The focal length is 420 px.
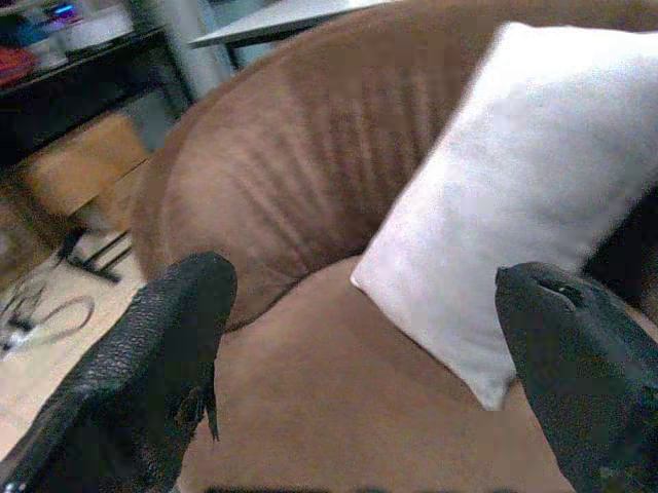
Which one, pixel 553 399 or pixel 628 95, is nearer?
pixel 553 399

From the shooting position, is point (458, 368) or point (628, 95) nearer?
point (628, 95)

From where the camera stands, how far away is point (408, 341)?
0.540 meters

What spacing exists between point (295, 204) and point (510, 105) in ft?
1.155

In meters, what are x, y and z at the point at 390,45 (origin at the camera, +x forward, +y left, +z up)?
(0.625, -0.087, 0.299)

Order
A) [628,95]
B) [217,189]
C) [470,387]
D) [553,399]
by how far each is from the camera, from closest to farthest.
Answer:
[553,399], [628,95], [470,387], [217,189]

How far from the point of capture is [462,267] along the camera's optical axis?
464 mm

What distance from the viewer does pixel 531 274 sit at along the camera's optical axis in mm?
88

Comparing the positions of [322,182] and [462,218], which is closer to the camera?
[462,218]

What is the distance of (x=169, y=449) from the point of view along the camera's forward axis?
0.069 m

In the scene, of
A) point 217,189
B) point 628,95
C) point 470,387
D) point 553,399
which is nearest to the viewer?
point 553,399

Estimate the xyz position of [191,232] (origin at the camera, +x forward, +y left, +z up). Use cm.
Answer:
(59.7, 20.1, 1.8)

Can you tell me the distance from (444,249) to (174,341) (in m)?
0.438

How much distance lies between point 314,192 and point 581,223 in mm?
389

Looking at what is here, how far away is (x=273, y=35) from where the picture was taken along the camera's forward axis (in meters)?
0.895

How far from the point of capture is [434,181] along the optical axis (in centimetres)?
50.1

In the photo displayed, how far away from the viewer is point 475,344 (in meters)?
0.457

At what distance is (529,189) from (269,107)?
408 mm

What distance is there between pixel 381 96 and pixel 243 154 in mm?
229

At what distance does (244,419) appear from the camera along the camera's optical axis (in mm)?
512

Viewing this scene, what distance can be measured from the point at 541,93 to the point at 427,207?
0.167m

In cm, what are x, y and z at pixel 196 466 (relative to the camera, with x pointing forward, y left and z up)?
(50.3, 16.4, -26.9)

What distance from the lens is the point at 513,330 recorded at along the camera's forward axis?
95mm
